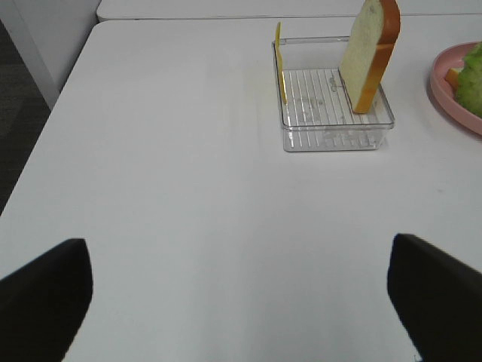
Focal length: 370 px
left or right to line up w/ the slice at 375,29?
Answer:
Right.
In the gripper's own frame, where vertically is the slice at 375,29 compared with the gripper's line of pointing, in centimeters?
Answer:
6.4 cm up.
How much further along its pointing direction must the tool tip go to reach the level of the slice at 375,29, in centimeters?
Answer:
37.3 cm.
